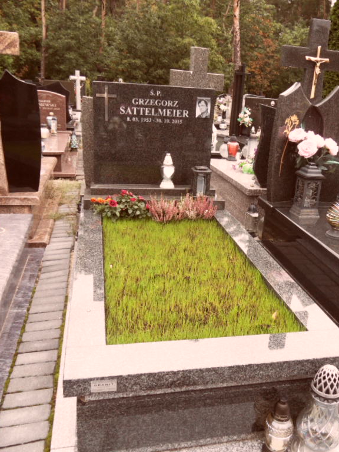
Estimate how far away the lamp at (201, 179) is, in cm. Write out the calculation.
Endpoints: (201, 165), (201, 195)
Actual size ≈ 23.7 cm
Size in the image = 195 - 165 = 30 px
Focal length ≈ 420 px
Depth = focal length * actual size / size in the image = 420 * 23.7 / 30 = 331.8 cm
